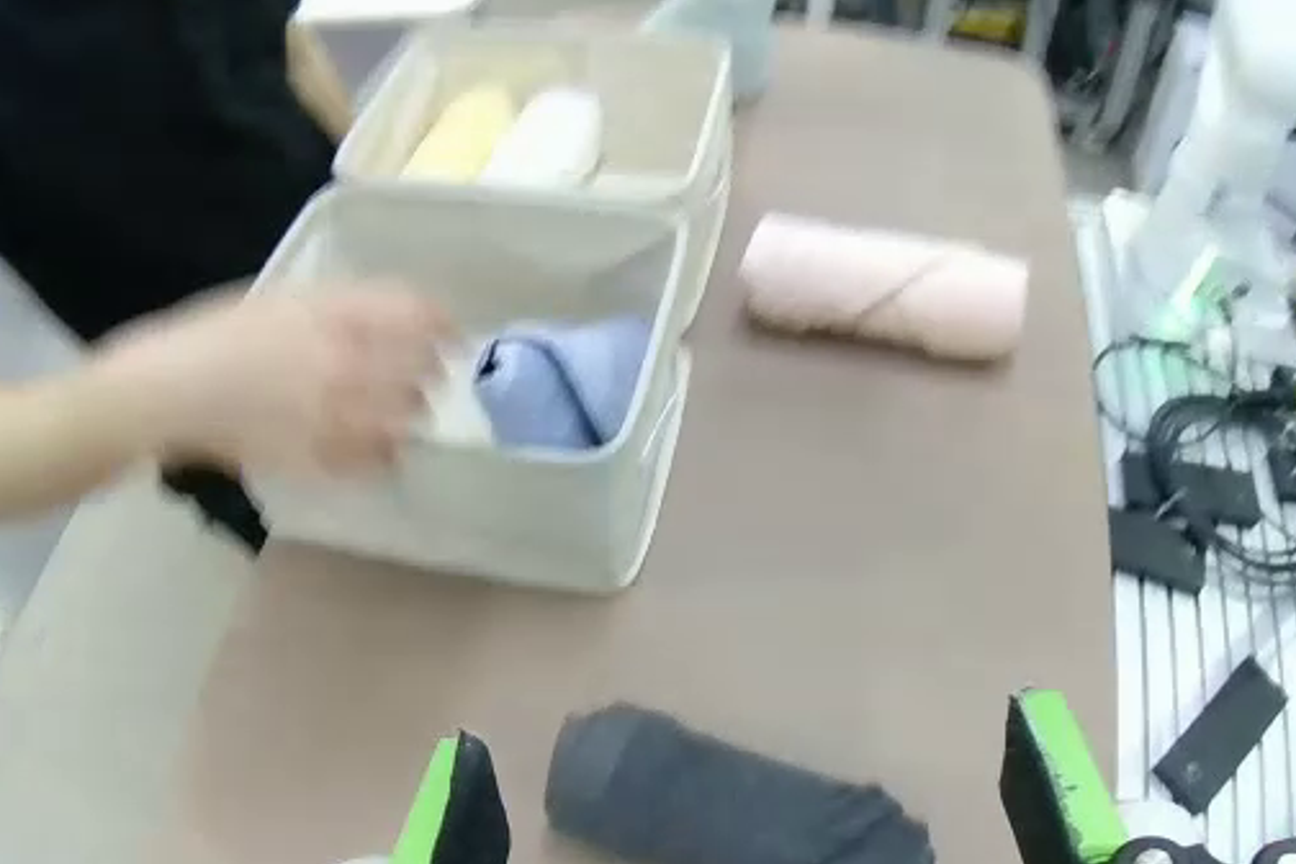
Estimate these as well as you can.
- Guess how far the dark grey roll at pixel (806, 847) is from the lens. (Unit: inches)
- I'd say 17.4 inches.
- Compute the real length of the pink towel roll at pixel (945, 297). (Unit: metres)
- 0.219 metres end to end.
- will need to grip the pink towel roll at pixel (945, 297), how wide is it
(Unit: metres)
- I'd estimate 0.084 metres.
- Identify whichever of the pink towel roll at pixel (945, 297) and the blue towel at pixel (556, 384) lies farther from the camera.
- I think the pink towel roll.
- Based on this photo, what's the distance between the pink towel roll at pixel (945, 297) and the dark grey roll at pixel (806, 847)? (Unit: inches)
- Best guess: 16.5 inches.
